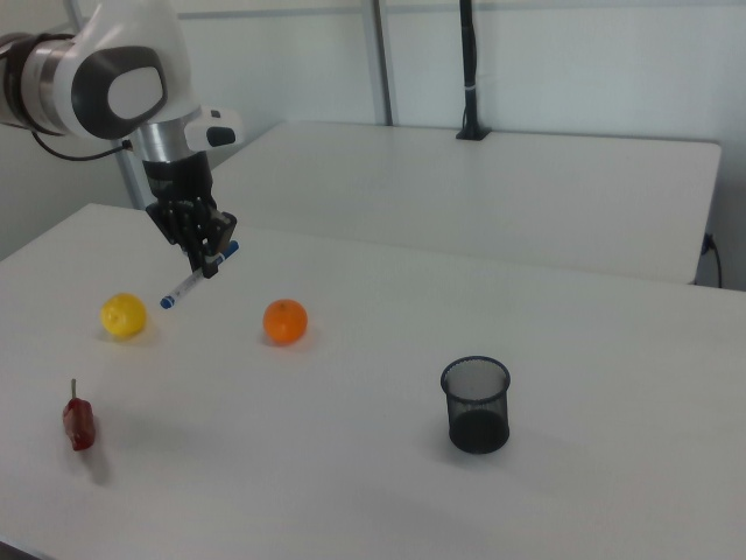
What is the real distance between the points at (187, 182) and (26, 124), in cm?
17.9
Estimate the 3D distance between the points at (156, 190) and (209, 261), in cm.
12.1
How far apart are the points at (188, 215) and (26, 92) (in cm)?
23.0
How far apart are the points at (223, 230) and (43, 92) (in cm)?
25.4
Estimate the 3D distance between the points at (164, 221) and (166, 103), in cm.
19.3
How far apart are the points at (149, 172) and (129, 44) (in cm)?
16.4
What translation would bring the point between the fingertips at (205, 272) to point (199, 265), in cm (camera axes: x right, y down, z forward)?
-0.8, -0.9, -0.1
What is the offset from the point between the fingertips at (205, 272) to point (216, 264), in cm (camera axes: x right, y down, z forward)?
1.8, -1.1, -1.9
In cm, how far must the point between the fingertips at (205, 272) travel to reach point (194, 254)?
3.0
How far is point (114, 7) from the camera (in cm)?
71.2
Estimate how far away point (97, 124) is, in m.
0.69
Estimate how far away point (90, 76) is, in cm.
67.5
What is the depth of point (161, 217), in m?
0.92
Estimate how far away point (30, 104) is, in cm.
70.6
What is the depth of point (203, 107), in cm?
83.5
